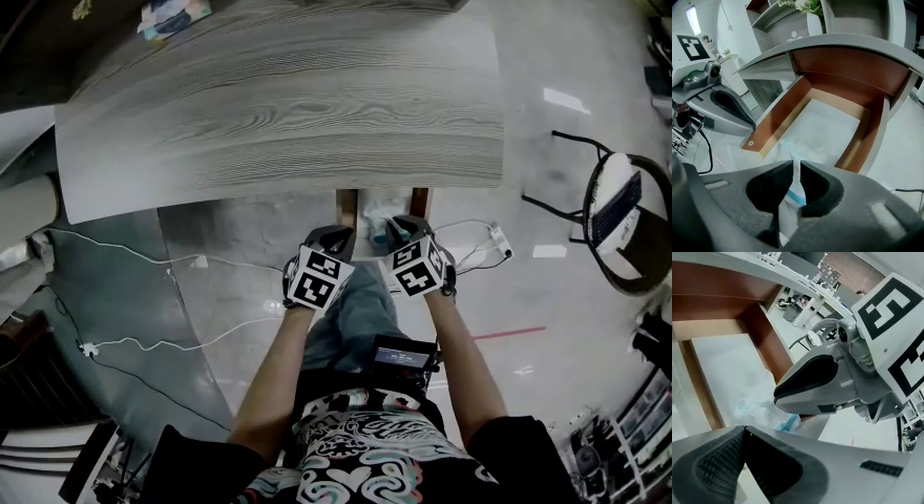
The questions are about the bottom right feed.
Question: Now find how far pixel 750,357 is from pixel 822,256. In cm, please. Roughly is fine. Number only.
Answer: 246

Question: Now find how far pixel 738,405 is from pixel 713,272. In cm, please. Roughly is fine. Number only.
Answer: 17

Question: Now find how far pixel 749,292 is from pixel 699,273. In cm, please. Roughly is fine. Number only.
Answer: 10

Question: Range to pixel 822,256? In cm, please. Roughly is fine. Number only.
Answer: 171

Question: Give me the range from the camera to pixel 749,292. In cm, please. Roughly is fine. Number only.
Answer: 17

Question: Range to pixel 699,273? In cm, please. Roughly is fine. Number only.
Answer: 8

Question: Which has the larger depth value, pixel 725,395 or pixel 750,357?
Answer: pixel 750,357

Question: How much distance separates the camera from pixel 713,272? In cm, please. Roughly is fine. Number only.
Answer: 10

